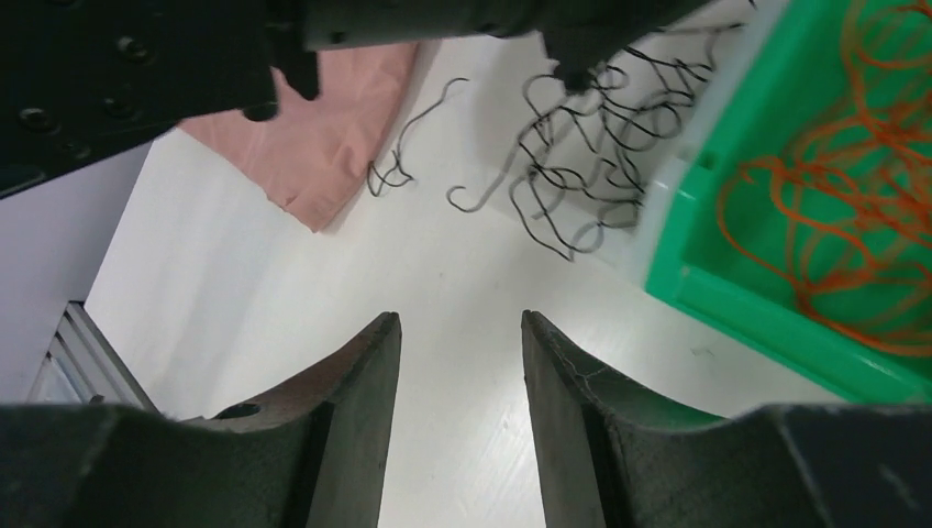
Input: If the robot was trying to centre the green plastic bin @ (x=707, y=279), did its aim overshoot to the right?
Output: no
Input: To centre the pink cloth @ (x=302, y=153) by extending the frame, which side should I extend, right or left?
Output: left
